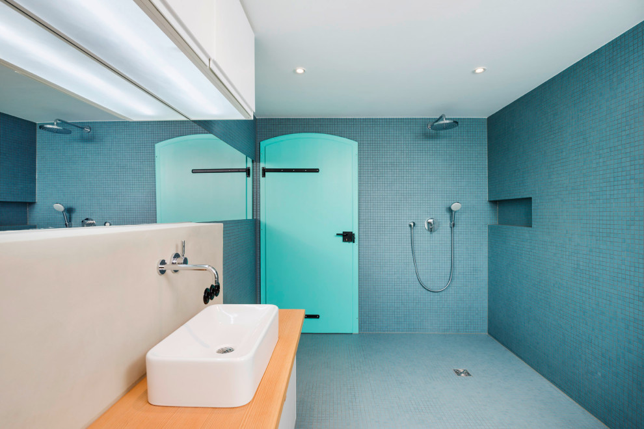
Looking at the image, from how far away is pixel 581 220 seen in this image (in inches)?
81.2

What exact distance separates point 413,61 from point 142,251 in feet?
6.58

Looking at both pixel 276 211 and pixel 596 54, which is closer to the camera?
pixel 596 54

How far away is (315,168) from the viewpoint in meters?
3.25

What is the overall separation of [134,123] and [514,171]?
2981 mm

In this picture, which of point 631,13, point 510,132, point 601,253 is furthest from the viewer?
point 510,132

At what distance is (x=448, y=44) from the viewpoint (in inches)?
73.9

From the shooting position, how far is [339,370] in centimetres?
250

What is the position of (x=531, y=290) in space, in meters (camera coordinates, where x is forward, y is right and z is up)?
(2.58, 1.77, -0.65)

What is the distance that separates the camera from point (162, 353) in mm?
901

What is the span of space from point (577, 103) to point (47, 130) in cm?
282

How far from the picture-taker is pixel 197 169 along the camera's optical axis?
1723 mm

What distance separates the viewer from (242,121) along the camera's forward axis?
272cm

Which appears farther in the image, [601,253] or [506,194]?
[506,194]

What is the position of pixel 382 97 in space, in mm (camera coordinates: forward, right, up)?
(2719, 542, 1046)

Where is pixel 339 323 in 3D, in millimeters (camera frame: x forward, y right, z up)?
(3266, 191, -1166)

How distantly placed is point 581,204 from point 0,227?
2815 millimetres

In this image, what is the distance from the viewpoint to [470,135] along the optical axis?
328cm

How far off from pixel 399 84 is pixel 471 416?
242cm

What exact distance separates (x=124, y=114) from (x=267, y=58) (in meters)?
1.31

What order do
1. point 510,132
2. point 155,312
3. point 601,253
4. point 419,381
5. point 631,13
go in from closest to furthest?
point 155,312, point 631,13, point 601,253, point 419,381, point 510,132

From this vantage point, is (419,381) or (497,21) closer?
(497,21)

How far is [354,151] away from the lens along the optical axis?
3262mm
